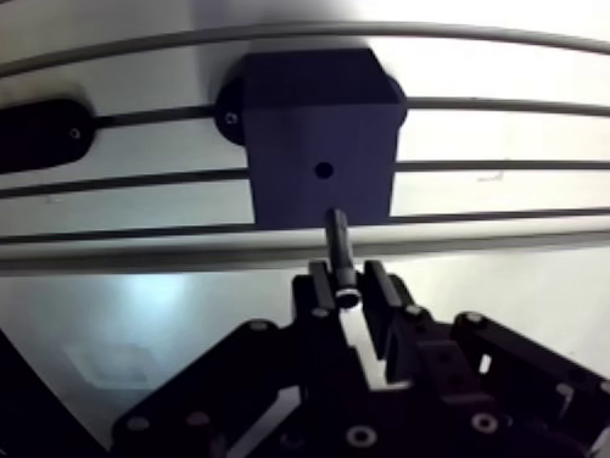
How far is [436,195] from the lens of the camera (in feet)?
1.111

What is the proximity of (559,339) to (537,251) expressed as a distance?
17.4 cm

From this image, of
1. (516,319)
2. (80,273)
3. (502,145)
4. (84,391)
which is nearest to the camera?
(502,145)

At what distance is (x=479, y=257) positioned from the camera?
1.224ft

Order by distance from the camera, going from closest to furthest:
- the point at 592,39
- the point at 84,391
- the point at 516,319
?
the point at 592,39, the point at 516,319, the point at 84,391

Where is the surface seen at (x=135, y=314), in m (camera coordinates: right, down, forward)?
(-0.152, 0.078, 0.398)

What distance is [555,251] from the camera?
0.374 m

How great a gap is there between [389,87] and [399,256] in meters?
0.176

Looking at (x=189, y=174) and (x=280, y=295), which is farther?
(x=280, y=295)

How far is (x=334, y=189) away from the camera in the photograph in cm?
24.0

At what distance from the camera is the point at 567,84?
0.276 m

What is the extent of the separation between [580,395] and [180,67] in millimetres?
256

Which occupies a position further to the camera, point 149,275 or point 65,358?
point 65,358

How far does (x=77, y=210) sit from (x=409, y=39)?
0.265 metres

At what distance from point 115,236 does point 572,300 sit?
444 millimetres

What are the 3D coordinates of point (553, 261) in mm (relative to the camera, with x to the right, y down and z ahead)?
(227, 28, 381)

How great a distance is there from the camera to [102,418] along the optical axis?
55.0 centimetres

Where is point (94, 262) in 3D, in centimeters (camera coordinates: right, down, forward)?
(-17.4, 2.8, 35.9)

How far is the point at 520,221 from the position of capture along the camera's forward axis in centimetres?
36.4

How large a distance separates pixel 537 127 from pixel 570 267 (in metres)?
0.162

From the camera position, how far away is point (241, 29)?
252 mm

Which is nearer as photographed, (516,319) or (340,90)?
(340,90)

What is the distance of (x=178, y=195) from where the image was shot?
1.066 ft
